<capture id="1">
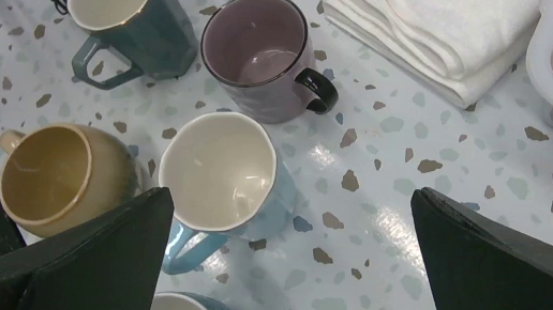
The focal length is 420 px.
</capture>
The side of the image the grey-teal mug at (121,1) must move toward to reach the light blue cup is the right.
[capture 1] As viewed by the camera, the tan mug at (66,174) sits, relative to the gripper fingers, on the left.
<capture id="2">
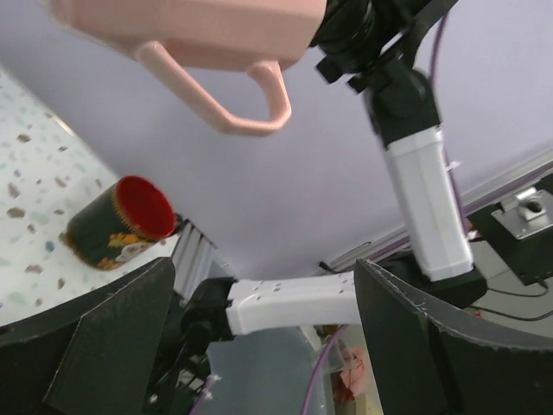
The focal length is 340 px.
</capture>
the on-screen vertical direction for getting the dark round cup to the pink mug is up
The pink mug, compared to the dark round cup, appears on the right side in the image.
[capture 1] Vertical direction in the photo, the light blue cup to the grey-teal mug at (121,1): up.
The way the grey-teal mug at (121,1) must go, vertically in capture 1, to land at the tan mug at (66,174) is down.
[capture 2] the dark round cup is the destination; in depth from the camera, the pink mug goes farther
